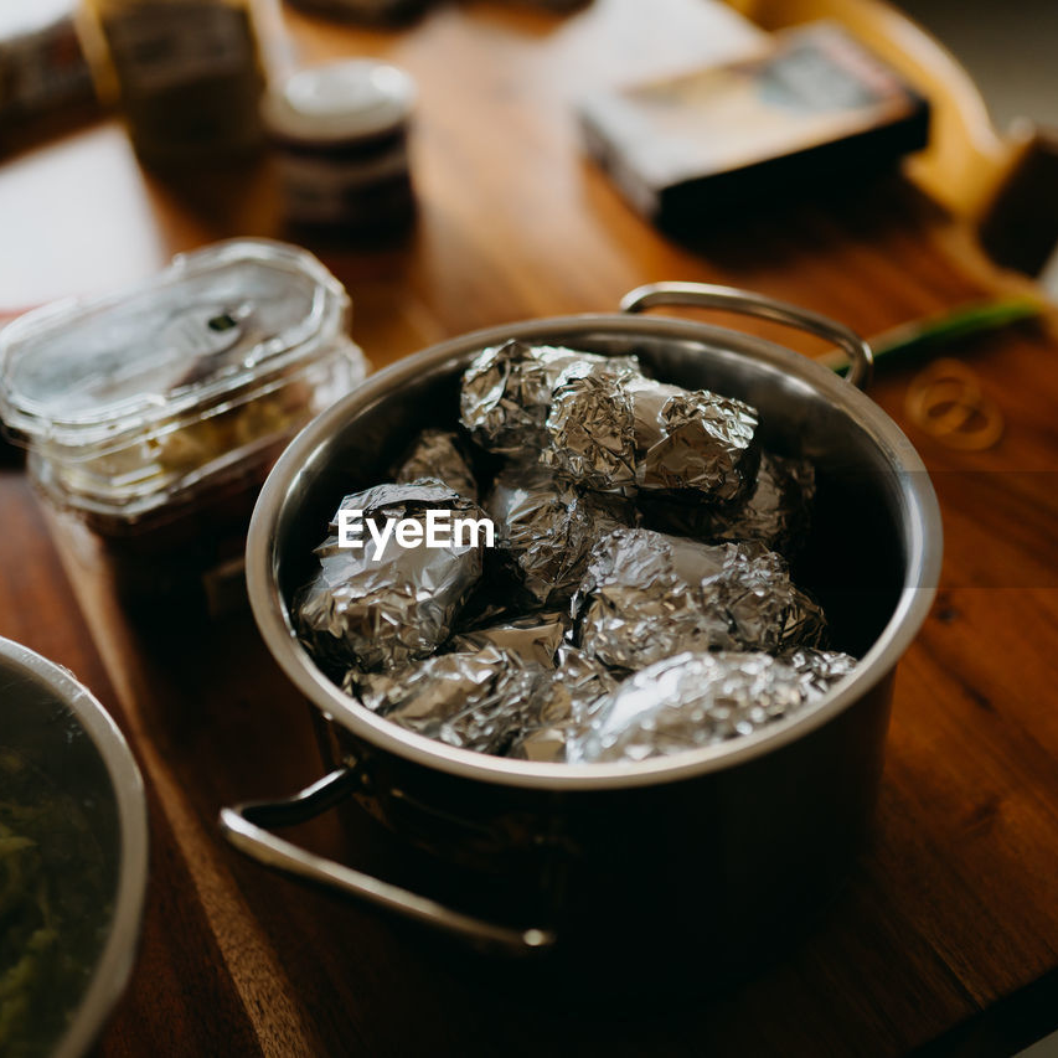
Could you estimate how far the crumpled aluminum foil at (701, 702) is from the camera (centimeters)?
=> 44.7 cm
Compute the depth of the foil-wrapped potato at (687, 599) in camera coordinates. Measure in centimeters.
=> 50.2 cm
